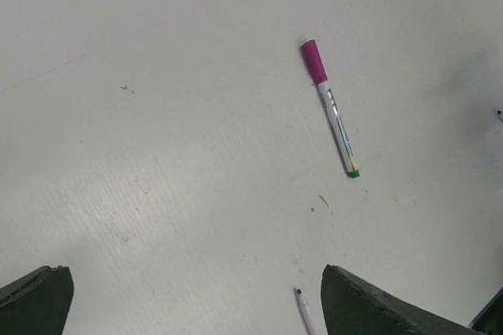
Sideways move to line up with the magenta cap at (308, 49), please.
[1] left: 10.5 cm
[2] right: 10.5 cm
[2]
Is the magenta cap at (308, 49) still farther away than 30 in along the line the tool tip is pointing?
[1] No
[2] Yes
[1]
